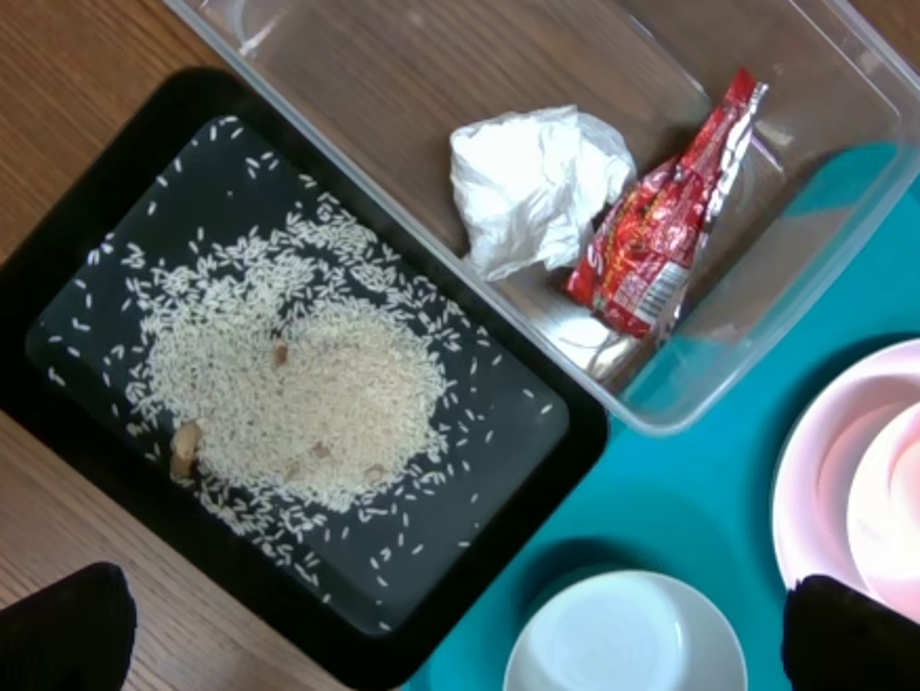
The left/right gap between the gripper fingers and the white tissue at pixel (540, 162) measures 3.5 cm to the right.
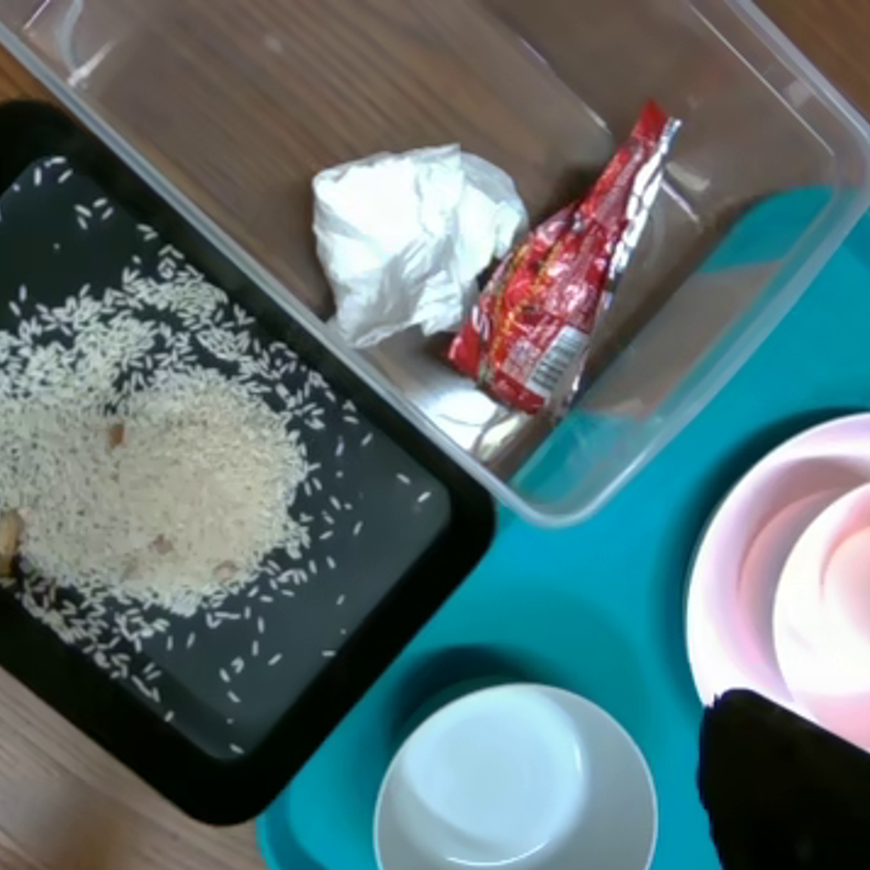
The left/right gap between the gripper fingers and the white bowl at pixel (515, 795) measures 8.9 cm to the right.
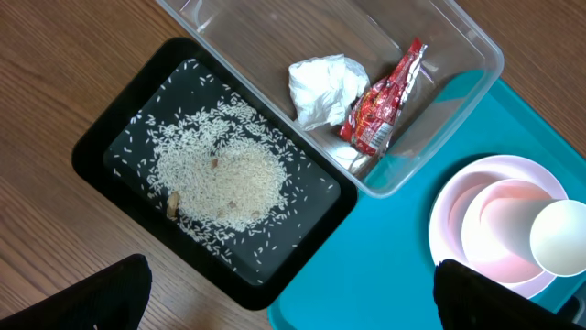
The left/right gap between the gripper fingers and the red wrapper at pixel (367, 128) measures 8.0 cm to the right.
